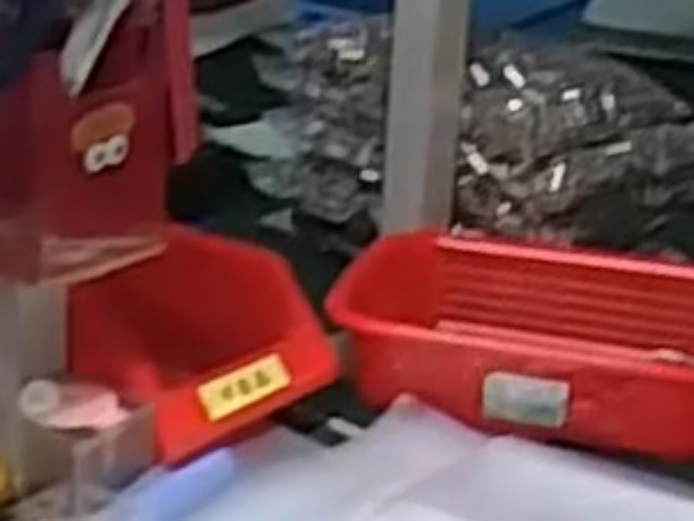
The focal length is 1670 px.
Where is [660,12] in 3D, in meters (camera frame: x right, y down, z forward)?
(0.306, -0.243, 1.694)

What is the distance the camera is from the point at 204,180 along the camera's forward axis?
105.6 centimetres

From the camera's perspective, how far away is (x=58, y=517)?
72.9cm

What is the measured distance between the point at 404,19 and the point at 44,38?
1.060 ft

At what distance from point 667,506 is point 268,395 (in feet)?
0.623

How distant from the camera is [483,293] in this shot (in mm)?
948

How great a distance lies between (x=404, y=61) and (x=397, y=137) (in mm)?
46

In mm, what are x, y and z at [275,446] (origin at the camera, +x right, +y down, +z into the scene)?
(-35, 90, 813)

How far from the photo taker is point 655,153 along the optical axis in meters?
0.975

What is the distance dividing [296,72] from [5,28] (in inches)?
16.62

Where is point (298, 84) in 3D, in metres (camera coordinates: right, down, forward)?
(-0.030, -0.109, 1.041)

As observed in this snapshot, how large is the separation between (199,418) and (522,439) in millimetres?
156

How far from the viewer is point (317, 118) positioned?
1.038 meters

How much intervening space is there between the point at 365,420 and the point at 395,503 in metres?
0.103

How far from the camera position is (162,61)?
698 mm

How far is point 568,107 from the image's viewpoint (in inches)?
37.98

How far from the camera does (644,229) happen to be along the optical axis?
1027 millimetres

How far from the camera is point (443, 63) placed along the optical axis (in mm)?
929
